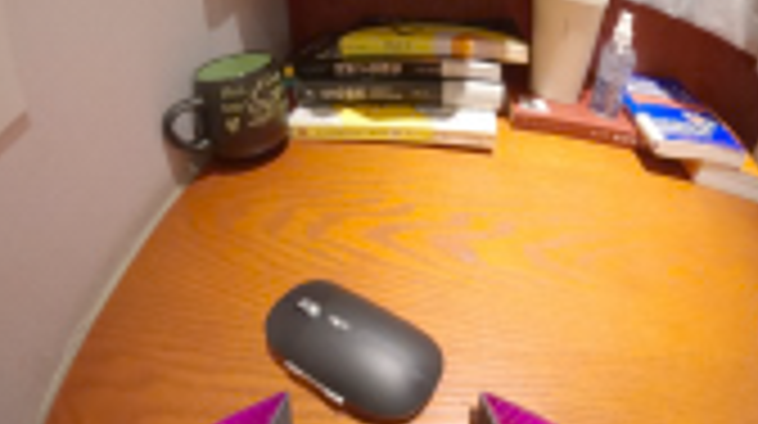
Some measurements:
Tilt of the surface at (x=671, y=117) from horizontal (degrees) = 7
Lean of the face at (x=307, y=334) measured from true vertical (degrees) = 72
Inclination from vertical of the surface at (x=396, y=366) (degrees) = 75
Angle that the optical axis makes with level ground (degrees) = 40
